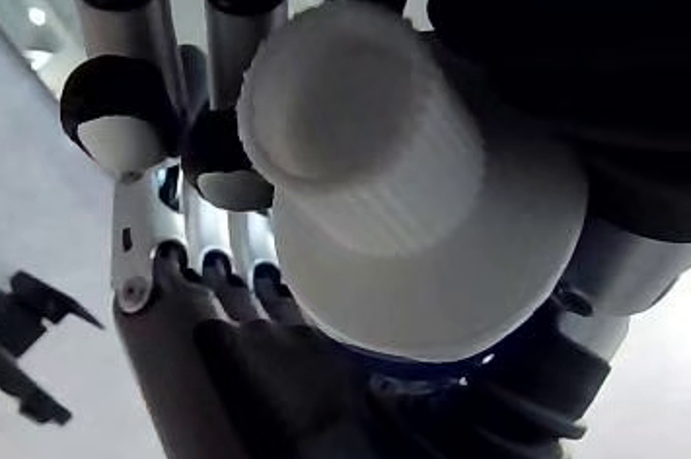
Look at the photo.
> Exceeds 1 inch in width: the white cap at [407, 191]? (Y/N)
Y
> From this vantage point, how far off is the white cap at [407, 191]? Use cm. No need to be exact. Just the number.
8
